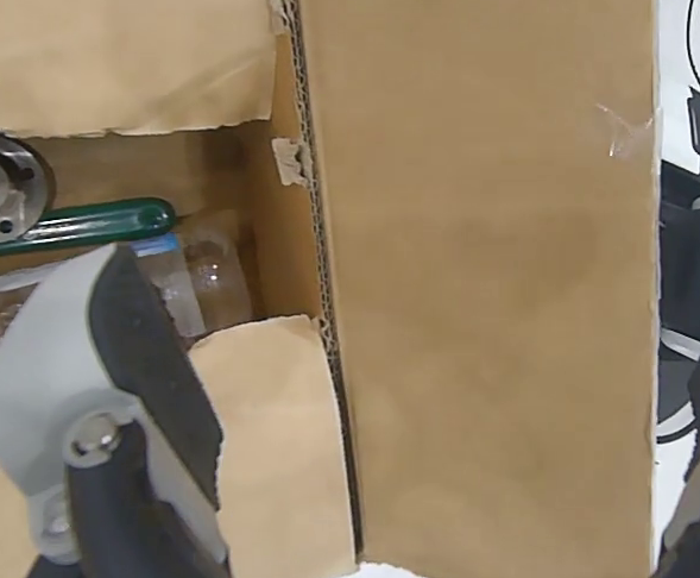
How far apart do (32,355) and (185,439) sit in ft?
0.09

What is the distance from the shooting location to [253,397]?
0.785ft

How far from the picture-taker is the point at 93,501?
0.08 metres

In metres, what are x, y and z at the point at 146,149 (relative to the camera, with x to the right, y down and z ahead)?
(-0.119, -0.083, 0.351)

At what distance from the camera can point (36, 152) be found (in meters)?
0.33

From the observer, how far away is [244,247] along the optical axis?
37.5 cm

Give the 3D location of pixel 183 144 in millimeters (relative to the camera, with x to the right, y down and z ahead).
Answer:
(-99, -87, 356)

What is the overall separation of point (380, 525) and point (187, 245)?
0.649ft

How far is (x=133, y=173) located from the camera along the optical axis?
35.2 cm

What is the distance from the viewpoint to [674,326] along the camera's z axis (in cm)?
74.6

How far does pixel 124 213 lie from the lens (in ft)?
1.13

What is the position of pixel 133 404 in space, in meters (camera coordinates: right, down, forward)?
(-0.034, 0.018, 0.097)

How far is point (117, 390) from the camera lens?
97mm

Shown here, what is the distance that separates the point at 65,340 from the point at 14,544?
0.17 meters

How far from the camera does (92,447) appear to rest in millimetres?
89
